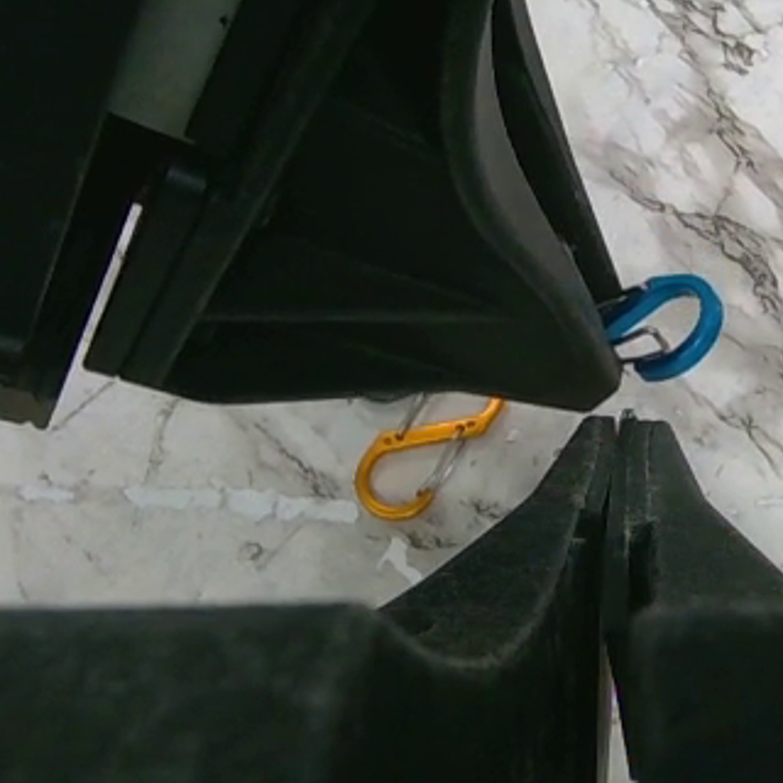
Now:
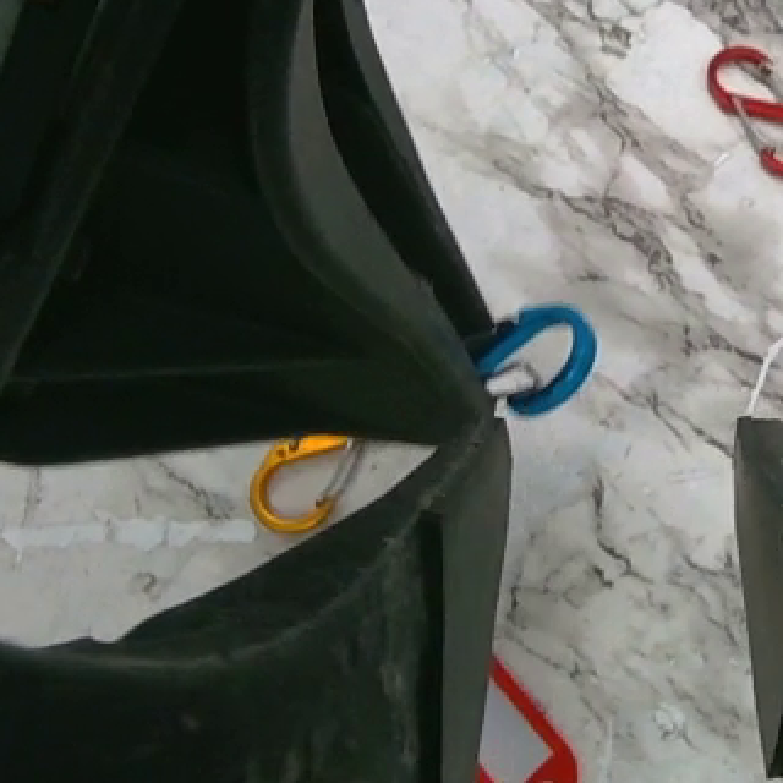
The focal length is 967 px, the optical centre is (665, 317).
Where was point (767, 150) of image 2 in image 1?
out of view
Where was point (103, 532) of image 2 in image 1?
[217, 499]
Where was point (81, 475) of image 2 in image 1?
[200, 443]
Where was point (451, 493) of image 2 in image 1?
on the gripper
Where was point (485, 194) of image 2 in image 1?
[599, 202]
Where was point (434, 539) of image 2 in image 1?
on the gripper
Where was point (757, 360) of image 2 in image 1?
out of view
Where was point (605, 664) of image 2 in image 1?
hidden
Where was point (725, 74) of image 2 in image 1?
out of view
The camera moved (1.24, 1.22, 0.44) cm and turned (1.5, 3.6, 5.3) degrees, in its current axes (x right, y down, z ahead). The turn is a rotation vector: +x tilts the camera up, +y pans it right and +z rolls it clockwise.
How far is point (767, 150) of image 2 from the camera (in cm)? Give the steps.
Match in image 1: out of view, so can't triangulate
Depth by eye ≈ 29.6 cm
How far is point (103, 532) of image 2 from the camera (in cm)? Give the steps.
Match in image 1: (217, 499)
Lens distortion: small
Corrected for the turn = (217, 499) rotated by (-1.5, -3.6, -5.3) degrees = (159, 577)
Parallax in x = 159 − 103 = 56 px
Pixels from centre = 159 − 665 = -506 px
Depth = (focal length × move right − pixels from centre × move ahead) ÷ parallax = (967 × 1.24 − (-506) × 0.44) ÷ 56 = (1199.08 − (-222.64)) ÷ 56 = 1421.72 ÷ 56 = 25.4 cm
